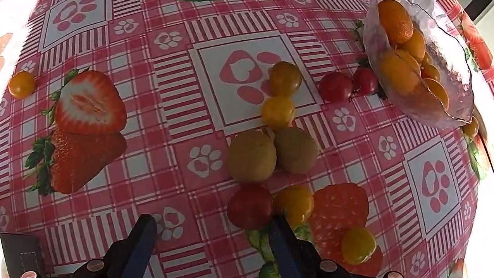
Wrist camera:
the red fruit physical width:
23 mm.
distance camera to the red fruit:
113 mm.
